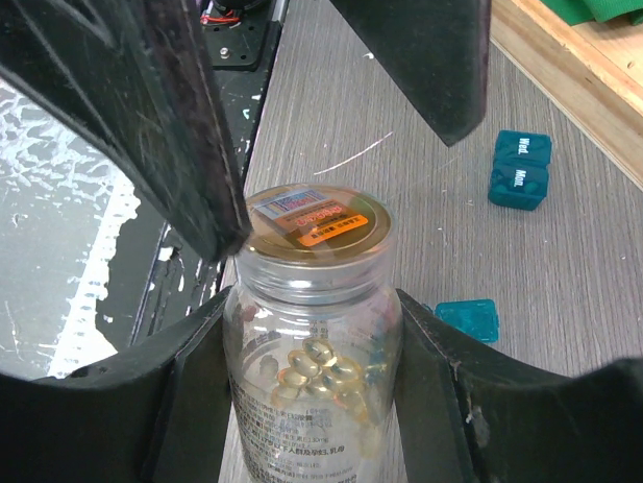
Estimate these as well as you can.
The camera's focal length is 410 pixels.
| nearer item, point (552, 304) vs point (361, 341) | point (361, 341) |
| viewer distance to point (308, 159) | 37.1 centimetres |
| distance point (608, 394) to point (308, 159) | 34.6 centimetres |
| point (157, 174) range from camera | 7.2 centimetres |
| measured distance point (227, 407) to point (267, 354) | 3.8 centimetres |
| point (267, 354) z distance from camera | 9.8 centimetres |
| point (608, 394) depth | 3.9 centimetres |
